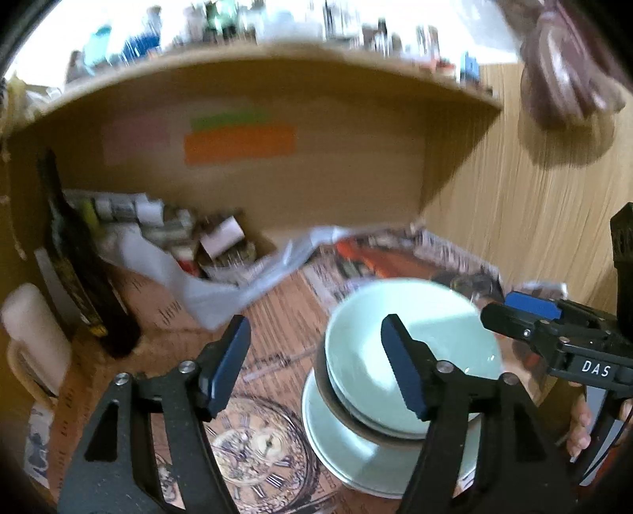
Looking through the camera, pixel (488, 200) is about 36 cm away.
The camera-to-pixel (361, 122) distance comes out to 43 cm.
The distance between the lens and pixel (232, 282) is 36 cm.
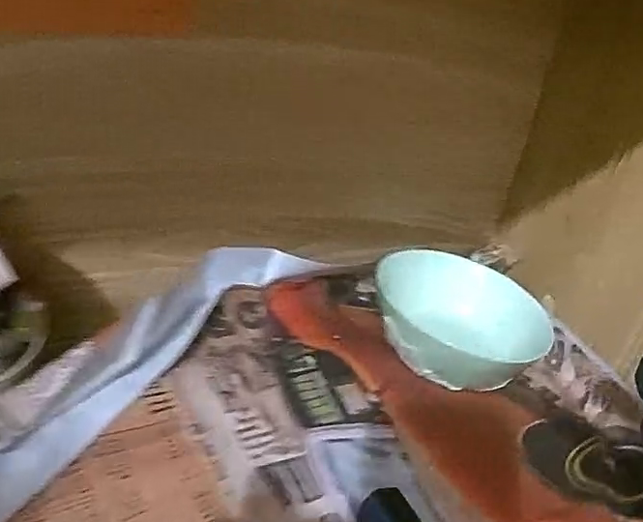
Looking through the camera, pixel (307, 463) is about 31 cm away.
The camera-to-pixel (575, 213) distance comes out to 46 cm.
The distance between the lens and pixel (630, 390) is 41 cm.
